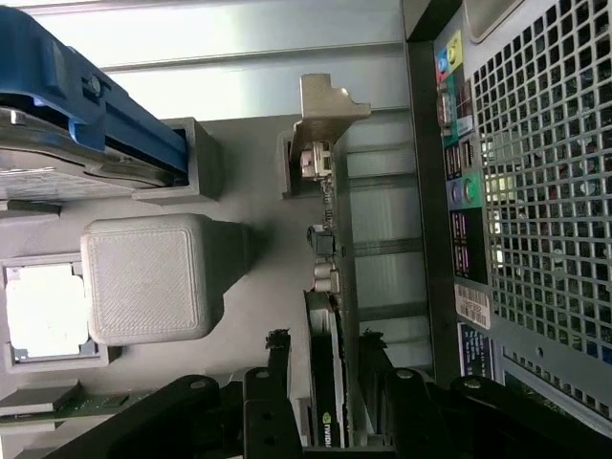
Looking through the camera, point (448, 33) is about 0.190 m away.
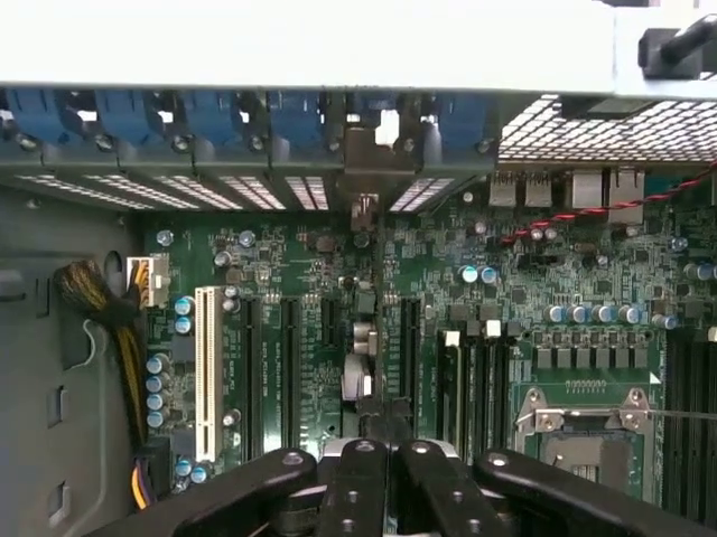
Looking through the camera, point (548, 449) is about 0.232 m away.
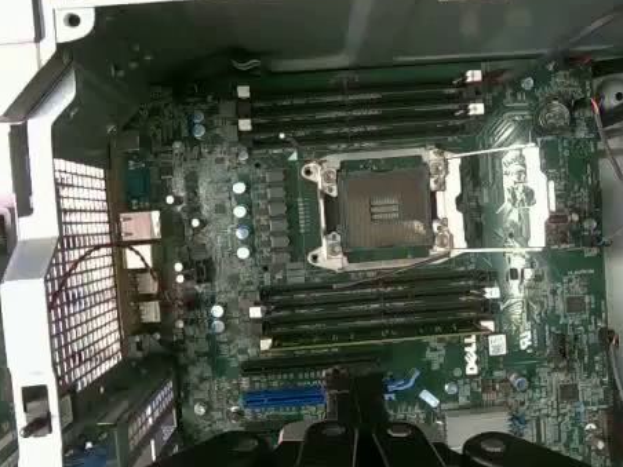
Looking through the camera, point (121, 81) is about 0.273 m away.
